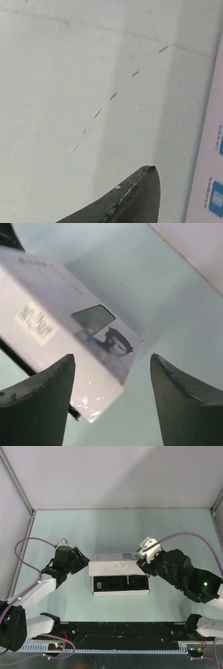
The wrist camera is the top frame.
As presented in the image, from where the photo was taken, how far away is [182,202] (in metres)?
0.236

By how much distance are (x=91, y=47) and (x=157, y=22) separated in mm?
35

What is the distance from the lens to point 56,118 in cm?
21.2

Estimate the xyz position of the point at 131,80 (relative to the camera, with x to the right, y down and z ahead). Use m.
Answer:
(0.010, -0.015, 0.220)

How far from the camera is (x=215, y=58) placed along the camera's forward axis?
0.763 ft

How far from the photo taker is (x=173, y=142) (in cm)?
23.0

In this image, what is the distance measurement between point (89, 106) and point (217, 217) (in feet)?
0.266

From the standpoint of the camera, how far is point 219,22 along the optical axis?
0.757ft

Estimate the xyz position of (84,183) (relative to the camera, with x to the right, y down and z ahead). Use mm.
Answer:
(-12, 34, 218)

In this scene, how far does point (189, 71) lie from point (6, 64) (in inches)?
3.42

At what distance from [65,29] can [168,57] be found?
51 mm

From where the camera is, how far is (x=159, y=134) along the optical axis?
227 mm

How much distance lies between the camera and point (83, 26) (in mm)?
211

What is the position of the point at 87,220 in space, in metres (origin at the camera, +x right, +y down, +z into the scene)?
(-0.005, 0.024, 0.101)

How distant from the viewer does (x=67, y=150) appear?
21.5 centimetres

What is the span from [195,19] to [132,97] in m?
0.053

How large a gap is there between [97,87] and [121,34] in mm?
28

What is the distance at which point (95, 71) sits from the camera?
215mm
